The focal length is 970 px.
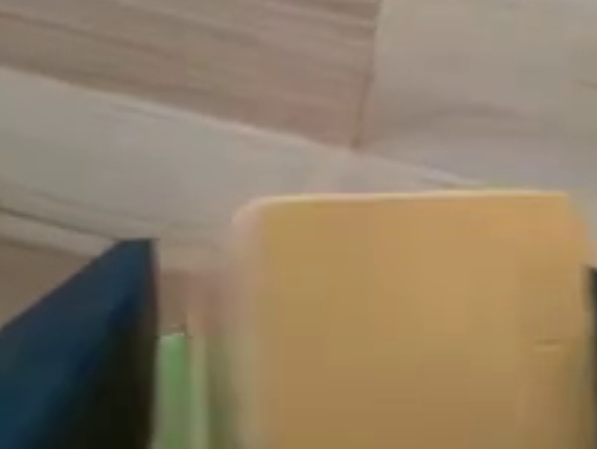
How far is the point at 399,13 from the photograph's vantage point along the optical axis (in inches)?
7.31

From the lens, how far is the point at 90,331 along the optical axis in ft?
0.267

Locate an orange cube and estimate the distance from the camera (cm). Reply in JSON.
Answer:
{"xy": [414, 370], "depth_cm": 8.3}

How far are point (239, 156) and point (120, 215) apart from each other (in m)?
0.024

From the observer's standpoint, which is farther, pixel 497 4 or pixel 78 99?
pixel 497 4

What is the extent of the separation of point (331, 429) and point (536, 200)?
27 millimetres

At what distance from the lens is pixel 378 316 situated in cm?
8.4

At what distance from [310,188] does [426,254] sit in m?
0.094

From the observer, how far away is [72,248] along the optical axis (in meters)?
0.167

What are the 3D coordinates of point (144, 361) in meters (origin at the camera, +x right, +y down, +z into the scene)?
(-0.015, 0.013, 0.096)

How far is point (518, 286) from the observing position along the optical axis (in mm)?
86

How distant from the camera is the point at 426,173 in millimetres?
183

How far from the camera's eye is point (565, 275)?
0.086m

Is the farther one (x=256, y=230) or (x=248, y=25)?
(x=248, y=25)

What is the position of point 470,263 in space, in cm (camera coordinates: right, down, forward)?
(1.5, 0.3, 8.5)

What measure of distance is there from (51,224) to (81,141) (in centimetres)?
1.6

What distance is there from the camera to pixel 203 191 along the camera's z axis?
0.173 meters
